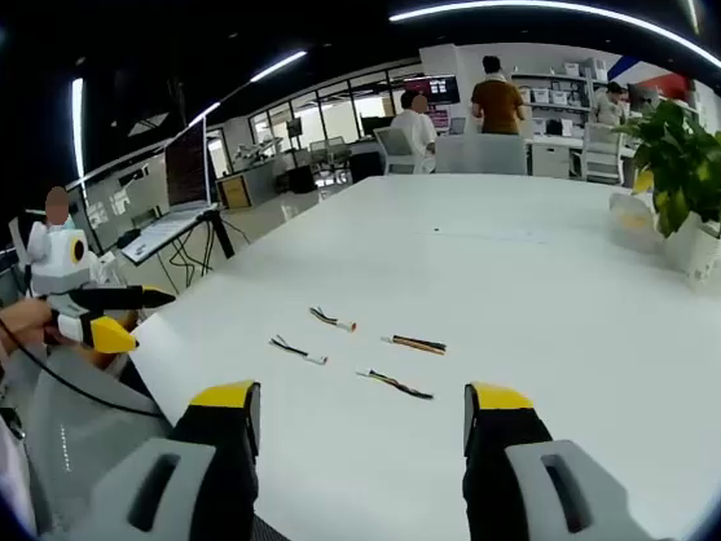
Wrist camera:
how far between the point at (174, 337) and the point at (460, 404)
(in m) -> 0.498m
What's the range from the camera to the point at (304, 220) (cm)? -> 87.1cm
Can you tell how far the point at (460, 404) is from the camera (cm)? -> 24.0cm
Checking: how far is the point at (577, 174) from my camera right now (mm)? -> 2261mm
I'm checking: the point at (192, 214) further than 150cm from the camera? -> No
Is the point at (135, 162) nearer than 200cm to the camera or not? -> No
